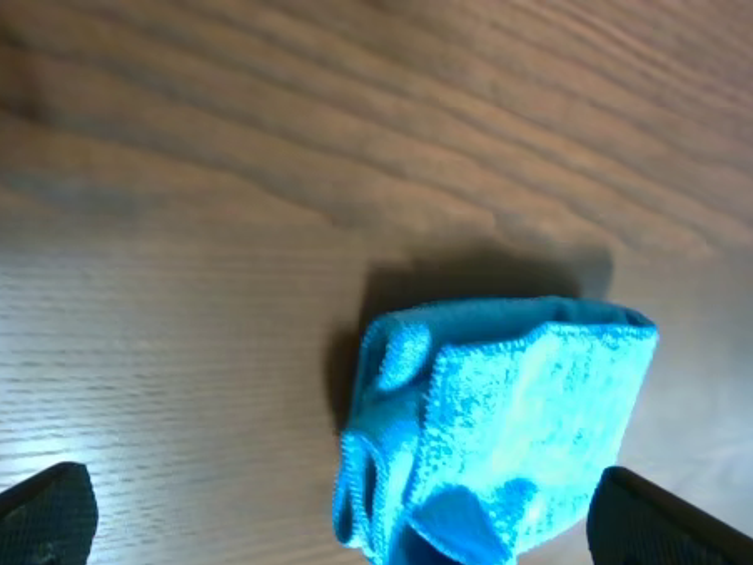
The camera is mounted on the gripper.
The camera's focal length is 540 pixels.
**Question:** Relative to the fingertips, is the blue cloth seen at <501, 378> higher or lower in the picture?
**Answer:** higher

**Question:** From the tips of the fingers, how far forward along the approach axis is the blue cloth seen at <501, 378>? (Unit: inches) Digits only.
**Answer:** 3.8

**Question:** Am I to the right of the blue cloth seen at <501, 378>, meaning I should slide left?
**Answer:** no

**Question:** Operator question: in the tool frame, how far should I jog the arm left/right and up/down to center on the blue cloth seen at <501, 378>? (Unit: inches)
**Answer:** 2.4 to the right, then 1.6 down

